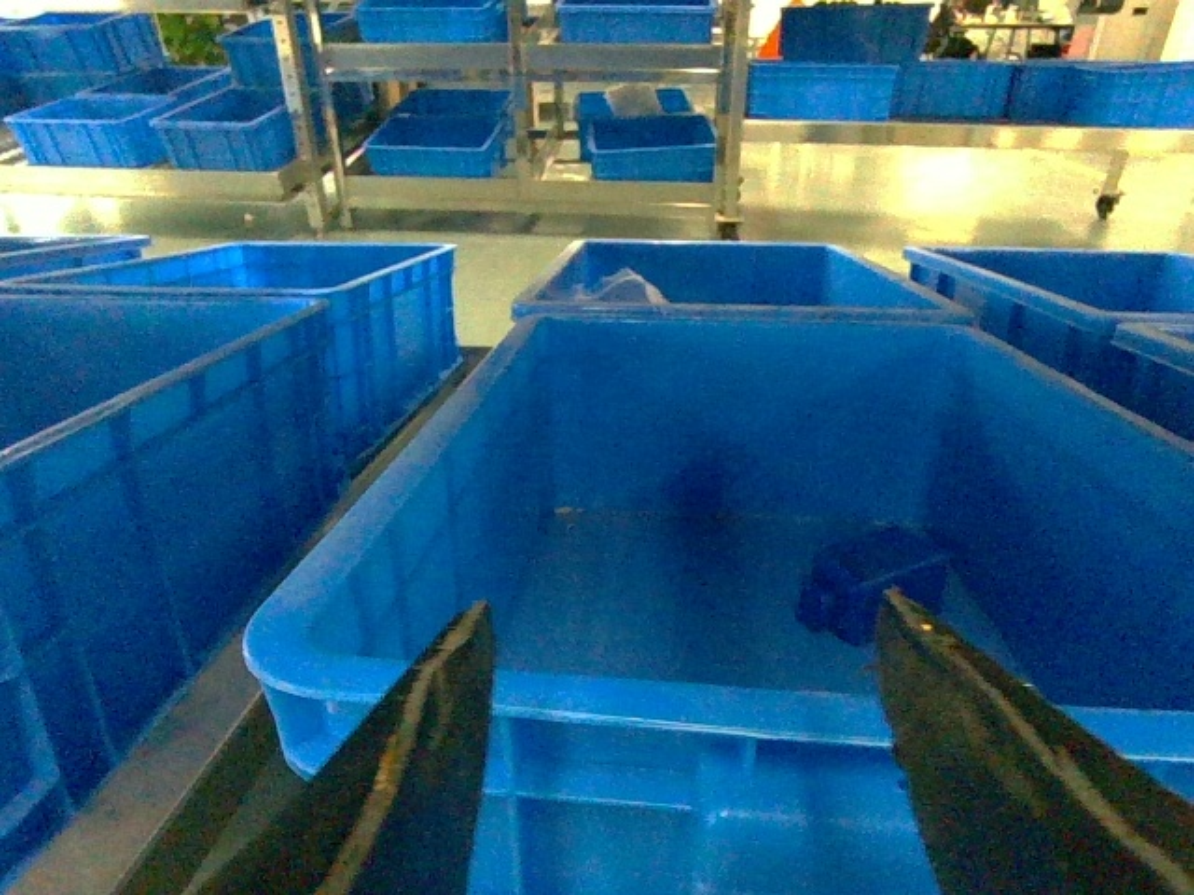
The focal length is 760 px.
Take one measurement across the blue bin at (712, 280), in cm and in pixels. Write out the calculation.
Real size: about 34.0 cm
Endpoints: (540, 279), (913, 283)
Apparent size = sqrt((913 - 540)^2 + (283 - 279)^2) = 373 px
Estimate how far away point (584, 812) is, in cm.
17.7
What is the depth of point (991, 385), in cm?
47.3
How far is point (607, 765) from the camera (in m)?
0.169
